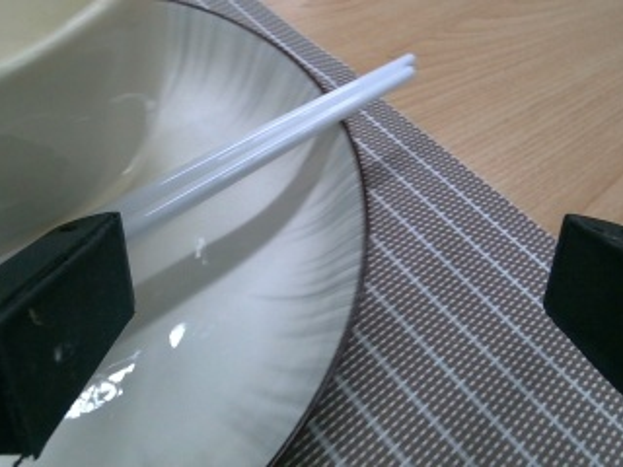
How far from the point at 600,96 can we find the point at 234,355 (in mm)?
192

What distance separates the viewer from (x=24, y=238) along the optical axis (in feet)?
0.274

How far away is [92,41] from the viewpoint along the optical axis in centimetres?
6.9

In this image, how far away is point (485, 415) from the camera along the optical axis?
110 mm

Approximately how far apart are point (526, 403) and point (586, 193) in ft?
0.281

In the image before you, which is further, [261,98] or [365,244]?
[261,98]

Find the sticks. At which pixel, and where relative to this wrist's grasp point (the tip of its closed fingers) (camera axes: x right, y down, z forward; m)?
(289,131), offset (-0.017, -0.037, 0.012)

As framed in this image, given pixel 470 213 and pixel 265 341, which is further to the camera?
pixel 470 213

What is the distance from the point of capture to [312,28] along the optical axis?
20.0 centimetres

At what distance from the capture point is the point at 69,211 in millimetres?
80

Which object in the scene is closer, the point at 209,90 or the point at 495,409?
the point at 495,409

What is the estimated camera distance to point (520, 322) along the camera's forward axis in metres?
0.125

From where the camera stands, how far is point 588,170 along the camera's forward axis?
0.161m

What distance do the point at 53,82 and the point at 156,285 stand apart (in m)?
0.064

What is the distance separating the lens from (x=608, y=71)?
0.646 feet

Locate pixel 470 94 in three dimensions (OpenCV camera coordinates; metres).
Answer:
(0.068, -0.060, 0.181)

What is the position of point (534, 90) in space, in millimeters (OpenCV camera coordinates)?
(99, -63, 185)
